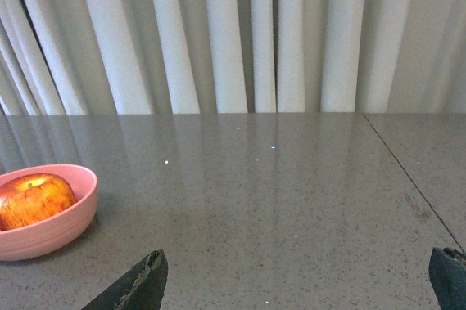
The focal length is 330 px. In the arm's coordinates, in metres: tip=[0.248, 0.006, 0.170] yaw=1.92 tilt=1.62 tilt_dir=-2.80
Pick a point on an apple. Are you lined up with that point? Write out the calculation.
Apple: at (31, 198)
Going straight down, the gripper lands: below the picture
Error right in the picture ≈ -0.233 m
Error up in the picture ≈ 0.191 m
Picture right, in the arm's axes = (cos(yaw), sin(yaw)) = (cos(1.92), sin(1.92)) = (-0.342, 0.940)
Picture up, in the arm's axes = (-sin(yaw), cos(yaw)) = (-0.940, -0.342)
Move = error right * picture right + error up * picture up = -0.233 * (-0.342, 0.940) + 0.191 * (-0.940, -0.342) = (-0.100, -0.284) m
Target = tip + move = (0.248, 0.006) + (-0.100, -0.284) = (0.148, -0.278) m
Distance to move = sqrt((-0.100)^2 + (-0.284)^2) = 0.301 m
Lined up (within 0.02 m)? 0.301 >= 0.02, so no
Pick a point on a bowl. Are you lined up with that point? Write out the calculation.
Bowl: at (33, 240)
Going straight down, the gripper lands: below the picture
Error right in the picture ≈ -0.210 m
Error up in the picture ≈ 0.149 m
Picture right, in the arm's axes = (cos(yaw), sin(yaw)) = (cos(1.92), sin(1.92)) = (-0.342, 0.940)
Picture up, in the arm's axes = (-sin(yaw), cos(yaw)) = (-0.940, -0.342)
Move = error right * picture right + error up * picture up = -0.210 * (-0.342, 0.940) + 0.149 * (-0.940, -0.342) = (-0.068, -0.248) m
Target = tip + move = (0.248, 0.006) + (-0.068, -0.248) = (0.180, -0.242) m
Distance to move = sqrt((-0.068)^2 + (-0.248)^2) = 0.257 m
Lined up (within 0.02 m)? 0.257 >= 0.02, so no
